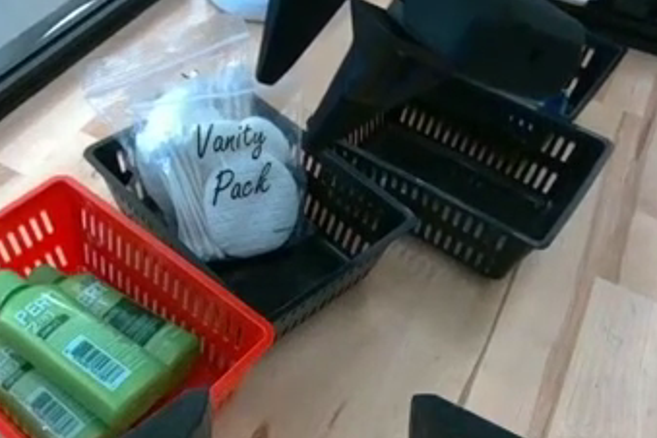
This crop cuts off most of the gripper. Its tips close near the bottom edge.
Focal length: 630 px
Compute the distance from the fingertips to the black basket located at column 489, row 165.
Roughly 37.2cm.
